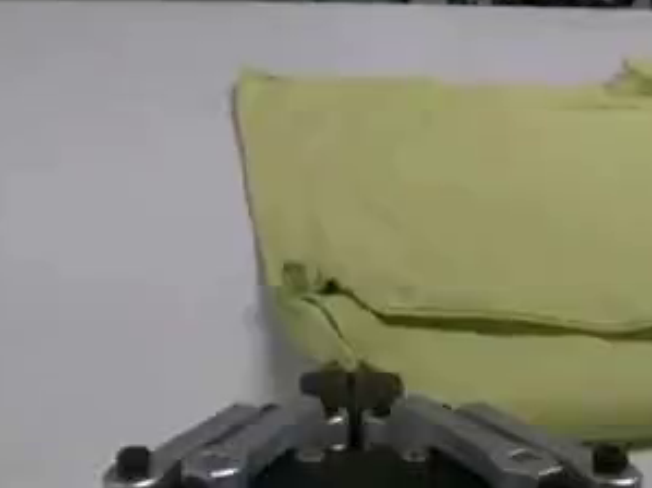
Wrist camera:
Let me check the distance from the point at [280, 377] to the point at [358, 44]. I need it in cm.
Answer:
About 37.9 cm.
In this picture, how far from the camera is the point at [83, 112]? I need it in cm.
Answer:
The camera is 43.3 cm from the point at [83, 112].
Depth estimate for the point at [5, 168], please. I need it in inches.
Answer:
Estimated at 14.6 in.
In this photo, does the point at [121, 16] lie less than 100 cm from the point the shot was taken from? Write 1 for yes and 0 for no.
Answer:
1
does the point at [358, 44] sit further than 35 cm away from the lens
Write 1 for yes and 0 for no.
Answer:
1
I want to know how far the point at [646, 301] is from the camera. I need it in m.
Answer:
Looks like 0.308 m.
